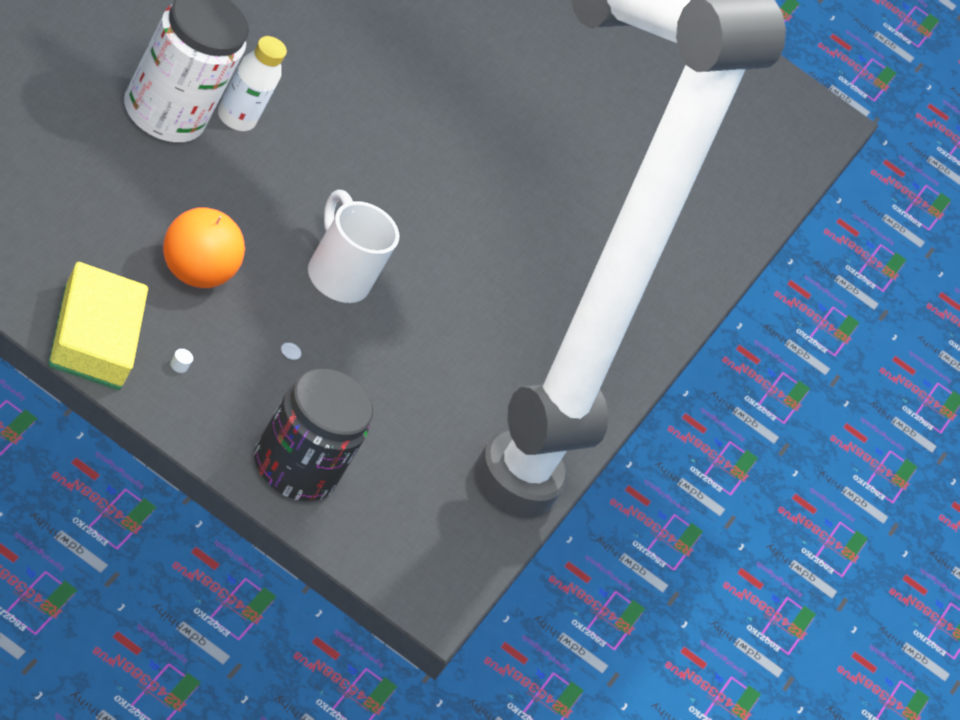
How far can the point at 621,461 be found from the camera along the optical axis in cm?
514.1

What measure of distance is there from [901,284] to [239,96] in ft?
6.517

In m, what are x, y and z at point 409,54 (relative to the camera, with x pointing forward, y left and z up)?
(4.073, 0.076, 0.330)

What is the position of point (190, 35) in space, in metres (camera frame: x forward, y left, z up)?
(3.731, 0.287, 0.321)

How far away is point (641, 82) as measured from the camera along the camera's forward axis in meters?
4.203

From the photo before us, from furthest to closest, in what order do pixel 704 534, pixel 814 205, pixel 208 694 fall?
pixel 704 534
pixel 208 694
pixel 814 205

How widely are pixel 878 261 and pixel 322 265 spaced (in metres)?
2.025

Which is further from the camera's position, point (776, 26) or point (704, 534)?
point (704, 534)

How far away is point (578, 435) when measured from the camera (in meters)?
3.621

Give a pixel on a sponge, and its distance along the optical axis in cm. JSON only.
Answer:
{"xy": [98, 326], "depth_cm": 357.3}

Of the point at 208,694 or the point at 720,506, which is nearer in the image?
the point at 208,694

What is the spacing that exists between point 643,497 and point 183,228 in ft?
5.129

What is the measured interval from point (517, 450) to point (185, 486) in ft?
1.085

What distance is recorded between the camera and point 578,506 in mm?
5051

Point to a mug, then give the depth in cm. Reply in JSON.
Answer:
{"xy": [351, 249], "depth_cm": 373.1}

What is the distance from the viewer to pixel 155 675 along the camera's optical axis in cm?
457.0

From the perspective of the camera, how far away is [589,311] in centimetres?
354.1

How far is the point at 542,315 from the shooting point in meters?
3.889

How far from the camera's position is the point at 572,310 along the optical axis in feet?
12.836
